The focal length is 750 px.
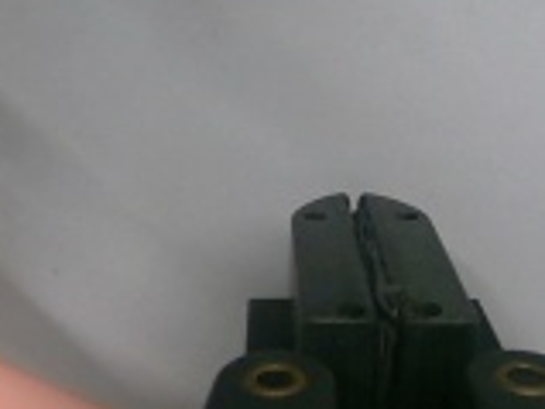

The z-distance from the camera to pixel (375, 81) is one hundred twenty-six millimetres.
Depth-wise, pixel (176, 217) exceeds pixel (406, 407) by forty-four millimetres.
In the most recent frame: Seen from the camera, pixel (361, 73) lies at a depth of one hundred twenty-six millimetres.
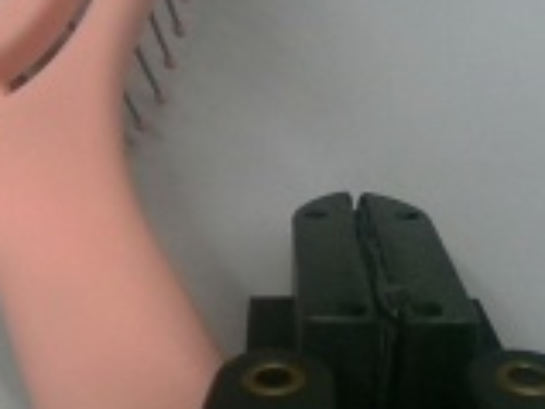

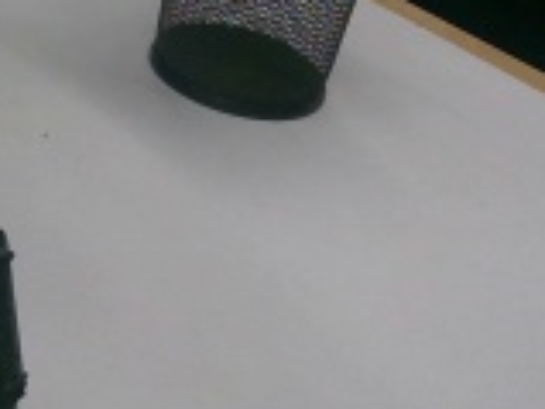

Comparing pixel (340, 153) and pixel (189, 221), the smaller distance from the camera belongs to pixel (189, 221).
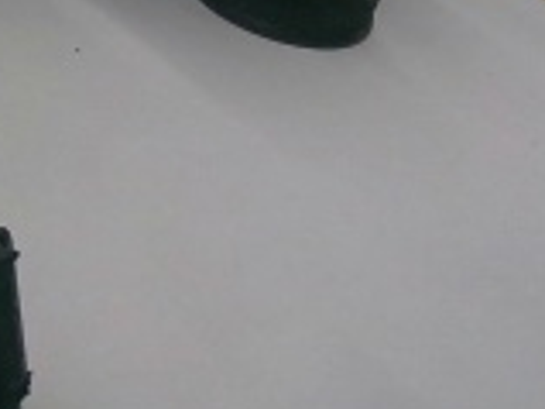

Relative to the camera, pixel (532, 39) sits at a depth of three hundred seventy-seven millimetres.
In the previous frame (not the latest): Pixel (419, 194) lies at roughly three hundred two millimetres from the camera.
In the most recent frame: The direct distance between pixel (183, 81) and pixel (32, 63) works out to forty-nine millimetres.
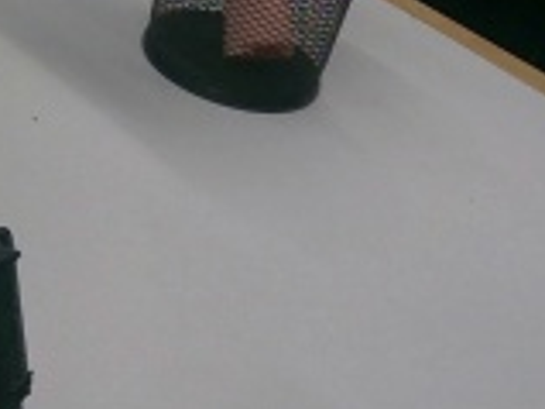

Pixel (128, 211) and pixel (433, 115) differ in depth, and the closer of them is pixel (128, 211).
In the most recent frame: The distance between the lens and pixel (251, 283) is two hundred twenty-eight millimetres.
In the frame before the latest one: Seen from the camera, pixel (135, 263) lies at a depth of one hundred eighty-six millimetres.
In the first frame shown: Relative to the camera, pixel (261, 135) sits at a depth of one hundred twenty millimetres.
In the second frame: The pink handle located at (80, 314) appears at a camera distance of eighty-five millimetres.
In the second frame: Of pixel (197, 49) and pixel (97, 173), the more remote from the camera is pixel (197, 49).
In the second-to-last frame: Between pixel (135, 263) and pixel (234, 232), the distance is thirty-one millimetres.
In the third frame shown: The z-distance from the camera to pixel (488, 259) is two hundred seventy-five millimetres.
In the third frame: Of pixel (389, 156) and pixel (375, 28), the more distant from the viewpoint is pixel (375, 28).
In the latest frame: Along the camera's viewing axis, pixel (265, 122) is three hundred twelve millimetres out.
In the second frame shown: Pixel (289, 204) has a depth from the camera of one hundred sixteen millimetres.
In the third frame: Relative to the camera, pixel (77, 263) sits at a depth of two hundred eighteen millimetres.
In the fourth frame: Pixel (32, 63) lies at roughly two hundred thirty-nine millimetres from the camera.
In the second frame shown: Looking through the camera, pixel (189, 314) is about eighty-eight millimetres away.
